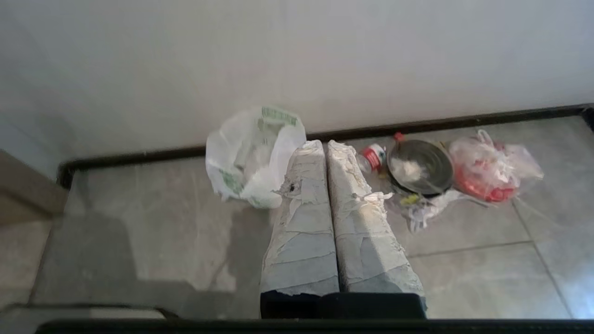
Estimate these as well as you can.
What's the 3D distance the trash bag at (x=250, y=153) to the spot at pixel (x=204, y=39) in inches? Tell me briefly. My estimate is 10.6 inches.
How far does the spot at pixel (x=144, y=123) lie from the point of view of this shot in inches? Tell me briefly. The camera is 29.7 inches from the spot at pixel (x=144, y=123).
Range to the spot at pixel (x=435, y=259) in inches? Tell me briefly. Roughly 29.2 inches.
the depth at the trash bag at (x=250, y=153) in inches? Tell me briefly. It's 28.6 inches away.
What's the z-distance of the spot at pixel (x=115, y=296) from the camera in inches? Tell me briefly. Estimated at 27.8 inches.
